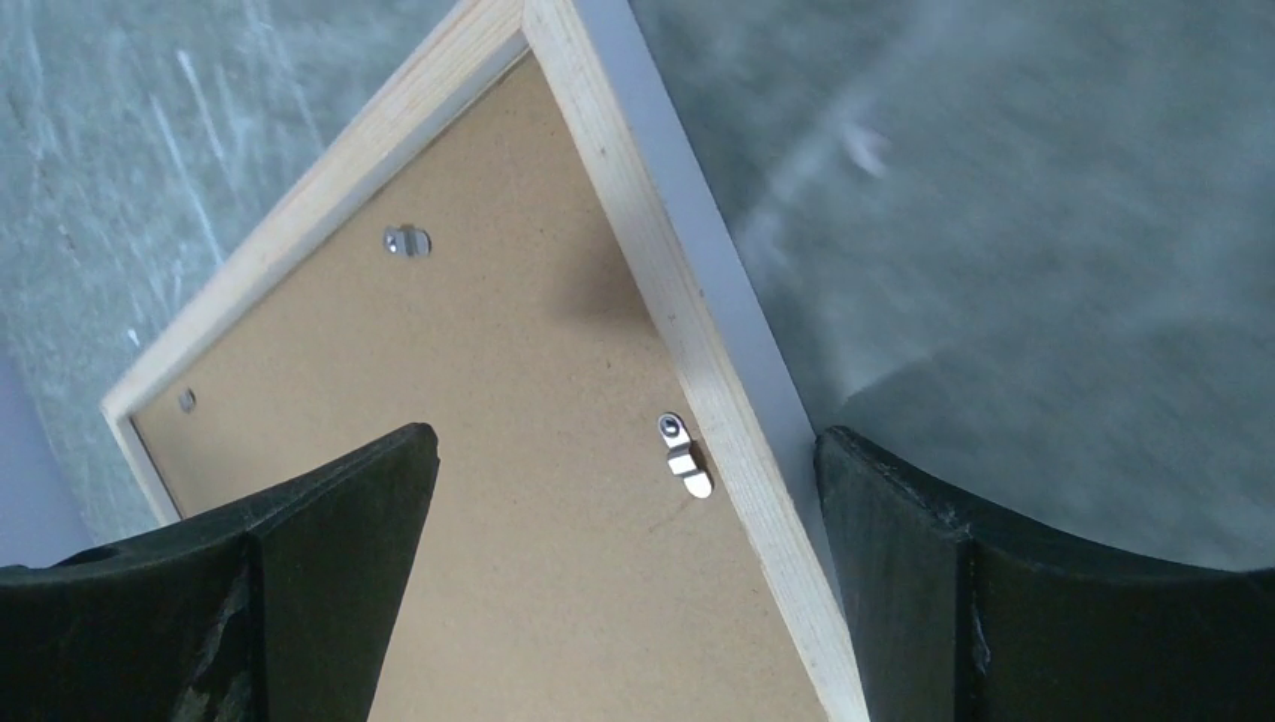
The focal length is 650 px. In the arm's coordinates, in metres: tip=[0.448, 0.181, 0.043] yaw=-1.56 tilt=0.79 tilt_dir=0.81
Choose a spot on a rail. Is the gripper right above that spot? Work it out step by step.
Rail: at (707, 375)
Going straight down, the gripper lands at: (668, 413)
Error right in the image ≈ 0.013 m
Error up in the image ≈ 0.015 m
Image right, in the arm's axes = (cos(yaw), sin(yaw)) = (cos(-1.56), sin(-1.56)) = (0.011, -1.000)
Image up, in the arm's axes = (-sin(yaw), cos(yaw)) = (1.000, 0.011)
Move = error right · image right + error up · image up = 0.013 · (0.011, -1.000) + 0.015 · (1.000, 0.011) = (0.015, -0.013) m
Goal = tip + move = (0.448, 0.181) + (0.015, -0.013) = (0.463, 0.168) m
Length of the move = √(0.015² + (-0.013)²) = 0.01985 m
Lined up (within 0.02 m)? 0.01985 < 0.02, so yes
